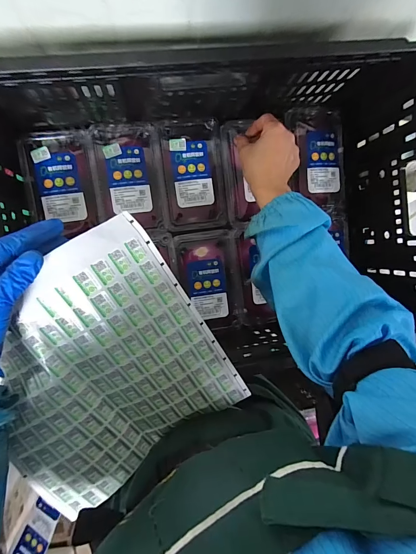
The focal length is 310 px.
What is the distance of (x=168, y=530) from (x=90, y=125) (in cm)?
50.8

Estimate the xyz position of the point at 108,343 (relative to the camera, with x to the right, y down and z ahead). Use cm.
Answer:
(-10.7, 7.2, 33.8)

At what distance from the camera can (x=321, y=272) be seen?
0.334 metres

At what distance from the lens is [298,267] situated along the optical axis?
35.1 cm

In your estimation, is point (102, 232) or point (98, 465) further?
point (98, 465)

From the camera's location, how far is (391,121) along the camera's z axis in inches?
18.70

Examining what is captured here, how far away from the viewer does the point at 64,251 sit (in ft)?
0.992

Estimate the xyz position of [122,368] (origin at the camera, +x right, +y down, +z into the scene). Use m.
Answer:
(-0.096, 0.103, 0.352)

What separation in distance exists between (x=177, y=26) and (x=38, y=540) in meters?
0.886

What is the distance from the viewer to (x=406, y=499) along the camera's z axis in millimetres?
173

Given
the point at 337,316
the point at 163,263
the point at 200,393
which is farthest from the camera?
the point at 200,393

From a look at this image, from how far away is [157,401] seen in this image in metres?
0.380

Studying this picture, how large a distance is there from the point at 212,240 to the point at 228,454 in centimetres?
35.5

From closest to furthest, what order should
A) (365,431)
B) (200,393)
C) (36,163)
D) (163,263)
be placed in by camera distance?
(365,431)
(163,263)
(200,393)
(36,163)

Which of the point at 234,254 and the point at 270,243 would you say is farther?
the point at 234,254

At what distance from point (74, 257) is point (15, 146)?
0.277 metres

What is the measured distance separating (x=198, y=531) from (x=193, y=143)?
0.476 meters

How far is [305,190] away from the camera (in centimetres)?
52.4

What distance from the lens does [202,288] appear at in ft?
1.720

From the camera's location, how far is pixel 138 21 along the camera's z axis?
1.259 feet

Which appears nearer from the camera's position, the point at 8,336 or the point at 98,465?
the point at 8,336

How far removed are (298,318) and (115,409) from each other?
243mm

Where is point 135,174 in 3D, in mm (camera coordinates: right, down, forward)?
(-112, -160, 485)
